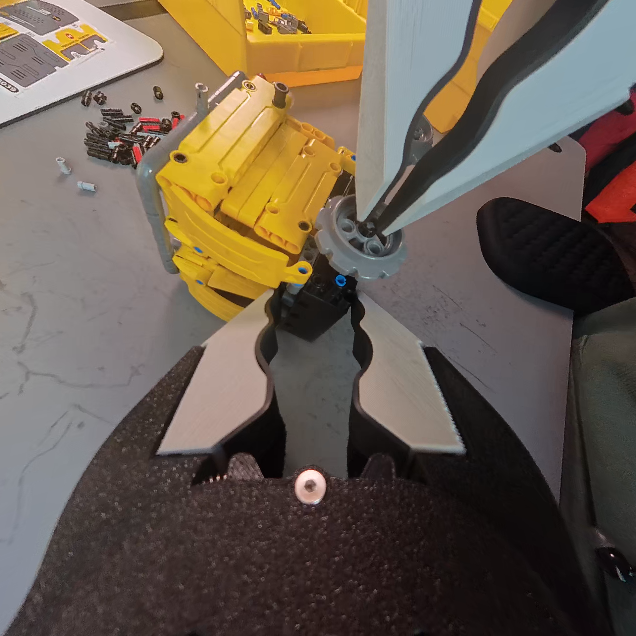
Give me the range from the camera to the spot at pixel [482, 410].
=> ~7.2cm
Of the spot at pixel [600, 208] and the spot at pixel [84, 56], which has the smaller depth?
=> The spot at pixel [84, 56]
Is the spot at pixel [158, 163] or is the spot at pixel [37, 140] the farther one from the camera?
=> The spot at pixel [37, 140]
Compared with the spot at pixel [484, 365], is the spot at pixel [326, 262] closer to the camera? True or false?
=> True
What's the straight distance from the spot at pixel [600, 208] over to the spot at pixel [484, 365]?
=> ~251.8cm
